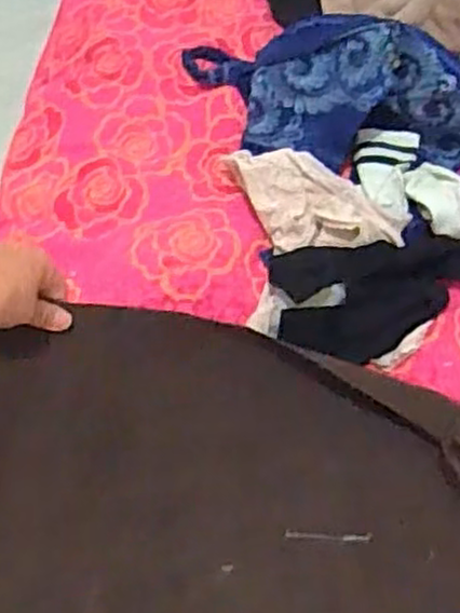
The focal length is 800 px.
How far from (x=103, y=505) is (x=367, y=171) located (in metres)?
0.432

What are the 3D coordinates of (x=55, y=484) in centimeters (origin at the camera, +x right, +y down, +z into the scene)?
(-13.4, 13.5, 63.3)

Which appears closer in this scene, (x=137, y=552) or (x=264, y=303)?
(x=137, y=552)

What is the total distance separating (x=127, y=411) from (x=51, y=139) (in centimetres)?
38.3

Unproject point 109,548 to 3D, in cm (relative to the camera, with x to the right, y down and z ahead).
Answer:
(-9.4, 18.7, 64.6)

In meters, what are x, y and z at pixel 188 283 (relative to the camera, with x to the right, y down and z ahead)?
(-0.039, -0.023, 0.757)

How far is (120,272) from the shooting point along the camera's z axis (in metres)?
0.756

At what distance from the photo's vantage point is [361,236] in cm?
73.1

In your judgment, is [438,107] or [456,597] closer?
[456,597]

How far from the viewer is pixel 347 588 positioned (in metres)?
0.675

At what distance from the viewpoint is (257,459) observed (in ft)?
2.210

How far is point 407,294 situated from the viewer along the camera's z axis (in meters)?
0.761

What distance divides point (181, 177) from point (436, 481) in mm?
397

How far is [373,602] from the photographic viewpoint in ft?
2.208

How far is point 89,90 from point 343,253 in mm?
361

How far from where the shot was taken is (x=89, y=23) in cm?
94.9

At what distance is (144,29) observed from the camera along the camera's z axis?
92.2 centimetres

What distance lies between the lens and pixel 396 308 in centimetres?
76.3

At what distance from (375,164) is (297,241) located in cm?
13.3

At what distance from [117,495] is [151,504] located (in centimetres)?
2.9

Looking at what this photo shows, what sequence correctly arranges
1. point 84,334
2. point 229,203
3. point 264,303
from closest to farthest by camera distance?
point 84,334 → point 264,303 → point 229,203

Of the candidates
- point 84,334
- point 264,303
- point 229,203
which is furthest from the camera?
point 229,203

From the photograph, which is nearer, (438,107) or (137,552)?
(137,552)
